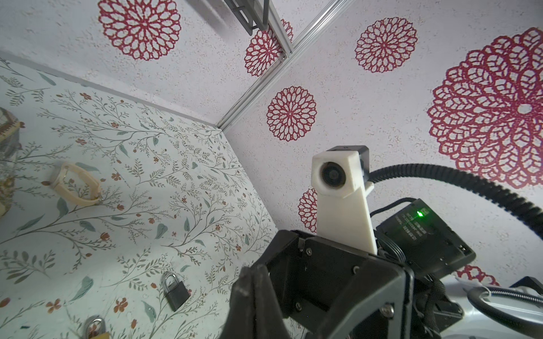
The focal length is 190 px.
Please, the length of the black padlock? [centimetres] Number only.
5.4
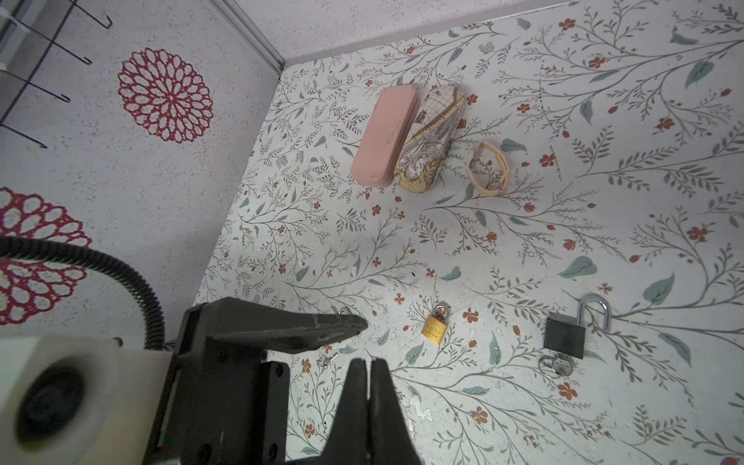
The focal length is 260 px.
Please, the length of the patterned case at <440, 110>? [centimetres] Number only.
15.9
